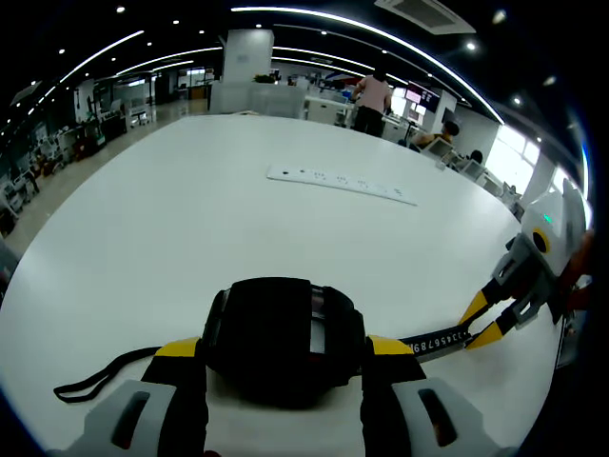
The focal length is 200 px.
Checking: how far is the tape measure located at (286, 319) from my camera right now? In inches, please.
roughly 2.7 in
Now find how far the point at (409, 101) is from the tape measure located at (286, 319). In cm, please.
roughly 419.9 cm
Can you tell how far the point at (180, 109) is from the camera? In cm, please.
roughly 380.4 cm
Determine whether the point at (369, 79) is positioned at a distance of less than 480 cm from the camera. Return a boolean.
true
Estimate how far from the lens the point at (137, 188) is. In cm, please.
roughly 25.8 cm
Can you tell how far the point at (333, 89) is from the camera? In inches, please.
roughly 170.2 in
